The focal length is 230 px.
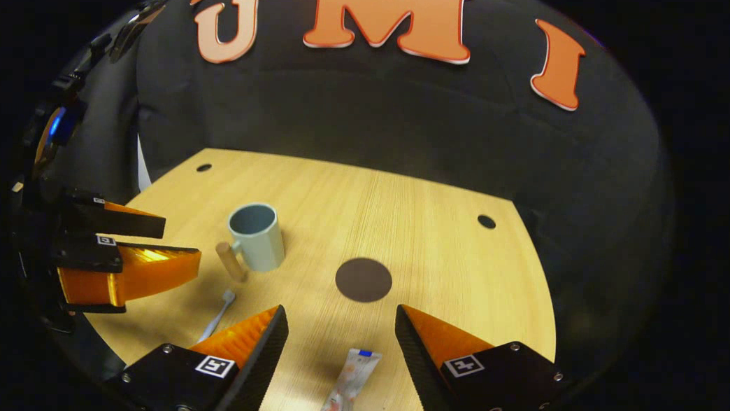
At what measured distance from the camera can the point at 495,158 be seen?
0.462 m

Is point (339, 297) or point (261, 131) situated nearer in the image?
point (339, 297)

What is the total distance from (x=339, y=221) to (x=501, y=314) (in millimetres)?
347

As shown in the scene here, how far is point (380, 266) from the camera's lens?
1.111ft

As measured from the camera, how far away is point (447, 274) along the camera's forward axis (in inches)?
13.36

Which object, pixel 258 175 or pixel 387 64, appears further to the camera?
pixel 258 175

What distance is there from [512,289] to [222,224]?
57.3cm

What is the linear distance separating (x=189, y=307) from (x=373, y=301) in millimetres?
275

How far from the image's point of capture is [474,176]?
0.517 m

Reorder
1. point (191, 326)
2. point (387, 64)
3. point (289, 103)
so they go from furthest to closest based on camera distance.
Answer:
point (289, 103)
point (387, 64)
point (191, 326)

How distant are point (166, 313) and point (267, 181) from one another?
0.403m

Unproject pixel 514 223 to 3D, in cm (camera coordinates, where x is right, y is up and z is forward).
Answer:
(38.1, -4.4, 47.7)

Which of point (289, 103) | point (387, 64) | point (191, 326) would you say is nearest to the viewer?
point (191, 326)

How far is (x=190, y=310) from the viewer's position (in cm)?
21.4

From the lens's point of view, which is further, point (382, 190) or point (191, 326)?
point (382, 190)

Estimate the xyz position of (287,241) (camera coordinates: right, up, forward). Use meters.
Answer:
(-0.128, -0.069, 0.355)

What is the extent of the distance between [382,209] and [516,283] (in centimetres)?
32.5

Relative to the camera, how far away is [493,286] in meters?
0.324

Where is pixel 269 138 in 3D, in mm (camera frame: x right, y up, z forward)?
(-269, 224, 579)

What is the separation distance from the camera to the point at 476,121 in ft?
1.343

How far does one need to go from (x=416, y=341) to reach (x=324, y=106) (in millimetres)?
526

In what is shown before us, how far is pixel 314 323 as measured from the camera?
0.809 ft

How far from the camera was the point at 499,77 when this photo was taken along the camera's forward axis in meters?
0.320
